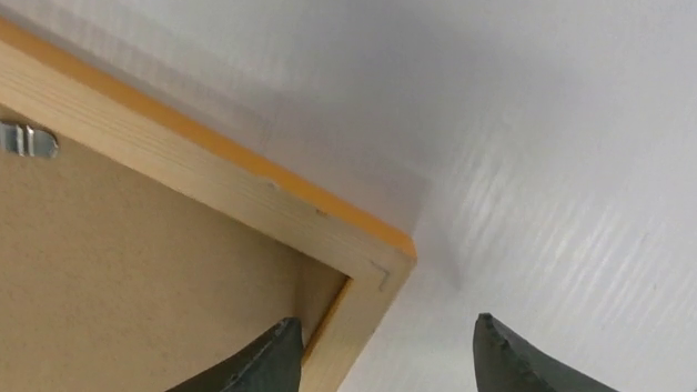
[request] Is the small metal clip left or right of the robot hand?
[A] right
[B] left
[reply] B
[request] The small metal clip is how far from the camera?
[A] 0.200 m
[B] 0.132 m
[reply] B
